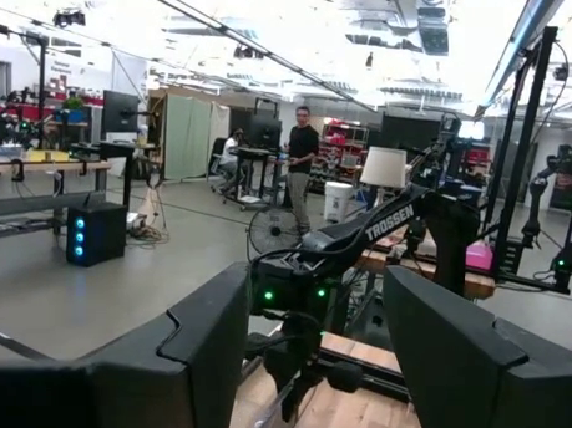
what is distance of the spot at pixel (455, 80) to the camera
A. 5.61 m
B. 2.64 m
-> A. 5.61 m
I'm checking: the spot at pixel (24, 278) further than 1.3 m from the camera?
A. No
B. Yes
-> B. Yes
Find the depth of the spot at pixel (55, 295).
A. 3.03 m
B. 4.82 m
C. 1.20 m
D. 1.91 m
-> A. 3.03 m
